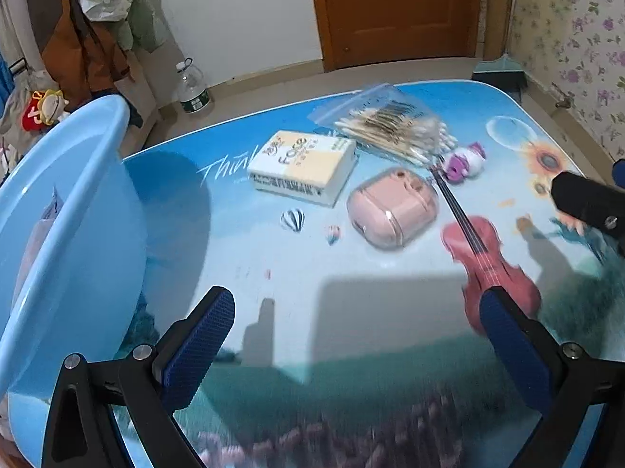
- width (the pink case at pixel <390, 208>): 1.8 in.
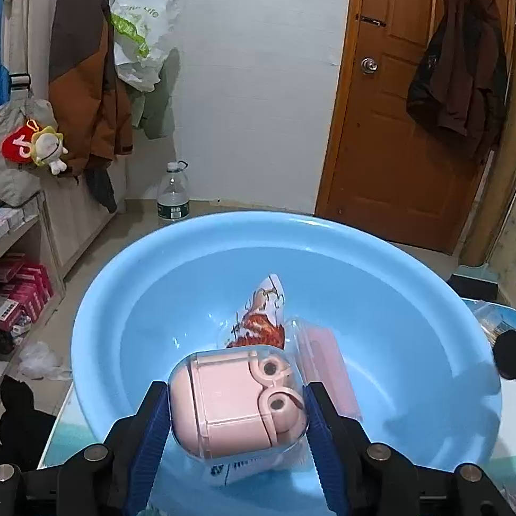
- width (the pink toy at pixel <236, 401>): 1.7 in.
